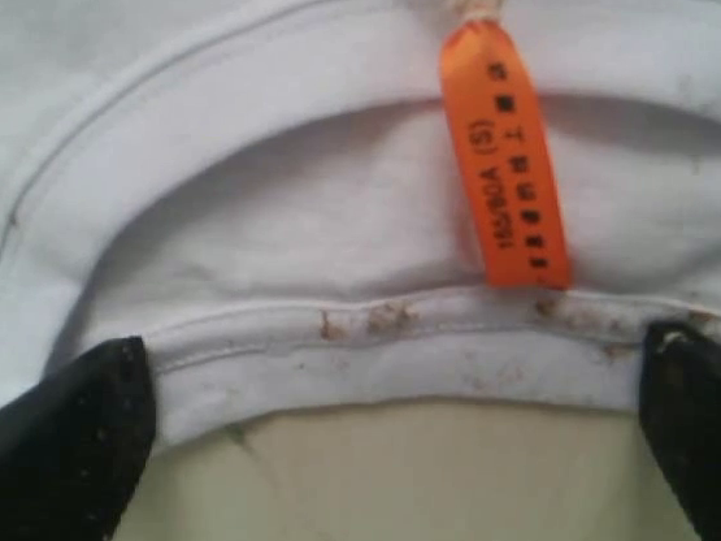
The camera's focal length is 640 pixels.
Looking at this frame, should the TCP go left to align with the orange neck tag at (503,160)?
no
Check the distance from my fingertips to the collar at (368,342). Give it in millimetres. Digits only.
12
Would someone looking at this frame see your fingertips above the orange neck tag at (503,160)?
no
